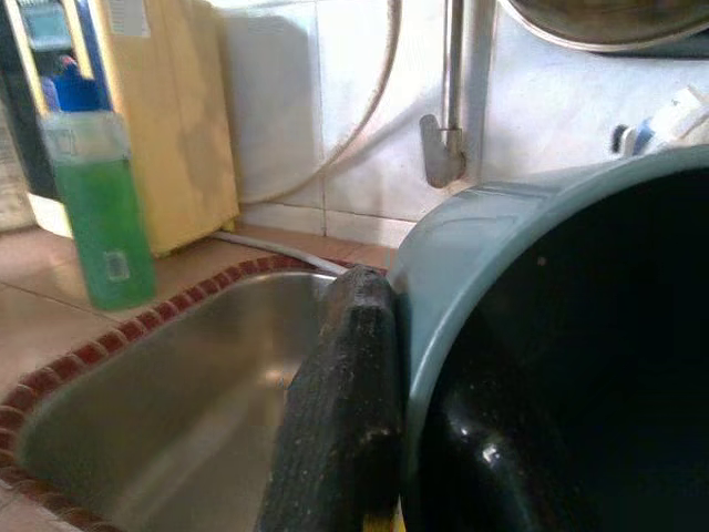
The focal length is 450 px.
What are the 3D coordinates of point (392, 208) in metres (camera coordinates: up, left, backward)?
(0.064, -0.047, -0.535)

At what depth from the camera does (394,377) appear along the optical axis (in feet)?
0.173

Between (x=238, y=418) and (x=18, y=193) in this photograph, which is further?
(x=18, y=193)

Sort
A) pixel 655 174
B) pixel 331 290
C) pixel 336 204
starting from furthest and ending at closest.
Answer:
pixel 336 204, pixel 331 290, pixel 655 174

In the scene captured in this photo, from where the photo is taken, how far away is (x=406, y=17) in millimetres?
450

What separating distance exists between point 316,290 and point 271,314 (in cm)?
5.8

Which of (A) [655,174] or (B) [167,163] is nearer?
(A) [655,174]

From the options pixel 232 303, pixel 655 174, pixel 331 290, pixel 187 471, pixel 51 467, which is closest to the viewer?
pixel 655 174

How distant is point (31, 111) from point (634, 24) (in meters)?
0.579

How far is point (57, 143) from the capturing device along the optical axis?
355mm

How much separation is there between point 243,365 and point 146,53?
337 millimetres

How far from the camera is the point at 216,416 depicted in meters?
0.473

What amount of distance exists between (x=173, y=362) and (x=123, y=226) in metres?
0.135

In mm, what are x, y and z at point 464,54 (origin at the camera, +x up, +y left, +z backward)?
(205, -110, -439)

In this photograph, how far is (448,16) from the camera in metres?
0.403

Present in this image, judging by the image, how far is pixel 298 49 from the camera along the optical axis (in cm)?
51.4

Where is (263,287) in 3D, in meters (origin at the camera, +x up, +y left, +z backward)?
(-0.029, 0.102, -0.504)

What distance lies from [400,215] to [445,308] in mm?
487

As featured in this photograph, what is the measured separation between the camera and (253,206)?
0.619 m

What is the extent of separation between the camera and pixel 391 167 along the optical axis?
1.692 feet

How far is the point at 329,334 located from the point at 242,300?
44.9 centimetres

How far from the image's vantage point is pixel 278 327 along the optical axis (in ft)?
1.711
